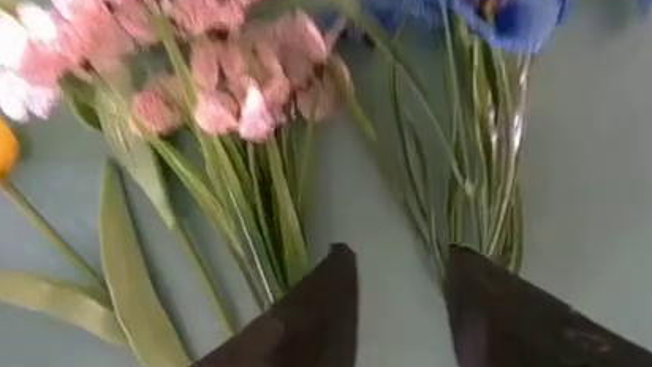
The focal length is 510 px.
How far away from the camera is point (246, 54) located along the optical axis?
164mm

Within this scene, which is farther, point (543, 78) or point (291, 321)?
point (543, 78)

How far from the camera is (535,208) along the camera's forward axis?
0.189 meters

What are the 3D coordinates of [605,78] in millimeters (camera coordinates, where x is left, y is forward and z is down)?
(-101, 177, -38)

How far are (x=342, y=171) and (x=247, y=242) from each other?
0.044 m

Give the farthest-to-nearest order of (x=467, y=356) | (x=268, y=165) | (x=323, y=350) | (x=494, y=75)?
1. (x=268, y=165)
2. (x=494, y=75)
3. (x=467, y=356)
4. (x=323, y=350)

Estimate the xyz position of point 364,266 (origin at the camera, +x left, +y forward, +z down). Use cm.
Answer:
(-1.6, 20.3, 3.3)

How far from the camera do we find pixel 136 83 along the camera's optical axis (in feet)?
0.570

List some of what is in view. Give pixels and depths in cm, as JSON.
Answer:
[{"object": "pink-white spray", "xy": [216, 16], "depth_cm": 15.9}, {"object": "blue stems", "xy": [480, 206], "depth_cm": 17.0}]

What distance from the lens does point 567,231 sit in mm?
189

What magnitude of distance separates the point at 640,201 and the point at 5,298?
0.259 metres

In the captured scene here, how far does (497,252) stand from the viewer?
6.89 inches

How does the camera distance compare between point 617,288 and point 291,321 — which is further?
point 617,288

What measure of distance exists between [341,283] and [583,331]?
0.124 feet

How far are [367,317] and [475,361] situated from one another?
0.404 ft

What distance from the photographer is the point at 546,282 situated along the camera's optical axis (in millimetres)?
194

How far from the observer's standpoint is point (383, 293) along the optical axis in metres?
0.204

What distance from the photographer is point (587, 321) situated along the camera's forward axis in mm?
70
